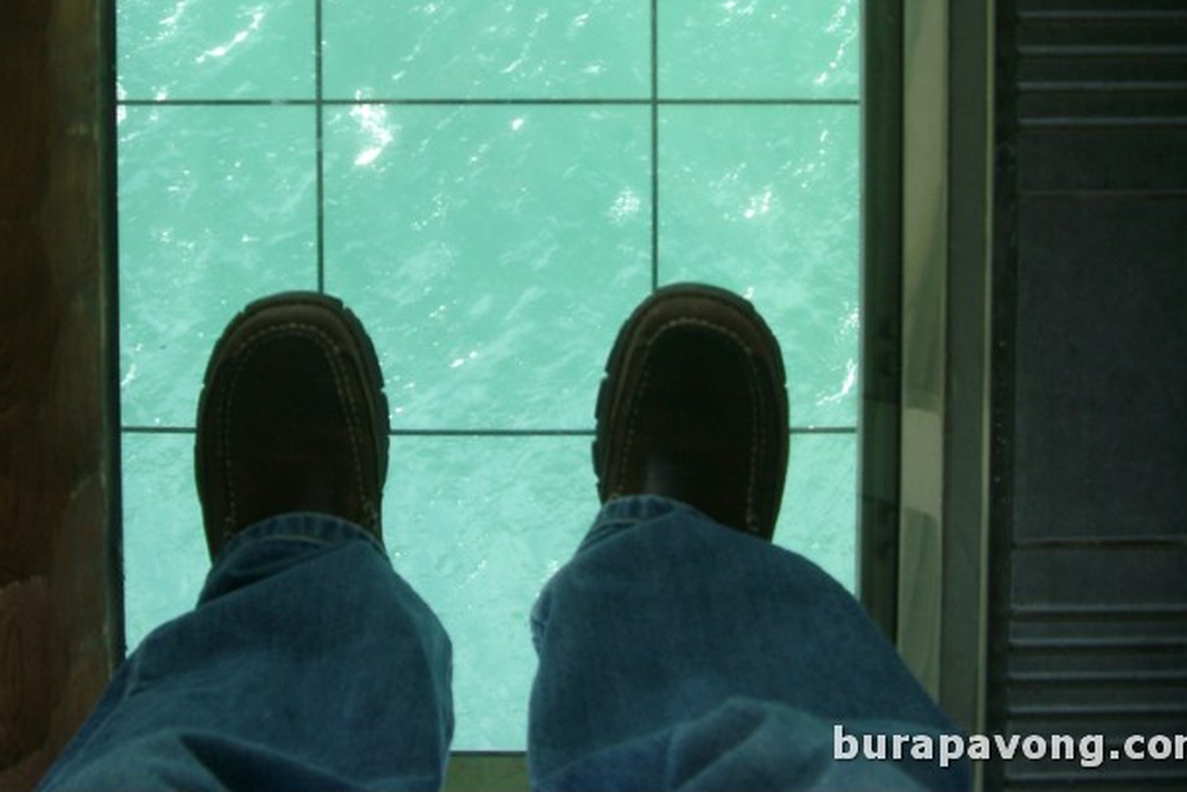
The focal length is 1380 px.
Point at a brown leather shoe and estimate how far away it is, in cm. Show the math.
Location: (290, 418)
Edge pixels: (214, 557), (314, 293)
Size in the image = sqrt((314 - 214)**2 + (557 - 293)**2) = 282 px
Actual size ~ 15.8 cm
Distance = focal length * actual size / size in the image = 1380 * 15.8 / 282 = 77.3 cm
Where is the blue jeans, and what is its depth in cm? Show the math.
Location: (604, 685)
Edge pixels: (110, 685), (902, 669)
Size in the image = sqrt((902 - 110)**2 + (685 - 669)**2) = 792 px
Actual size ~ 34.5 cm
Distance = focal length * actual size / size in the image = 1380 * 34.5 / 792 = 60.1 cm
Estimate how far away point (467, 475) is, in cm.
83.1
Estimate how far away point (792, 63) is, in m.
0.82
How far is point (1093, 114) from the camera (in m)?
0.70
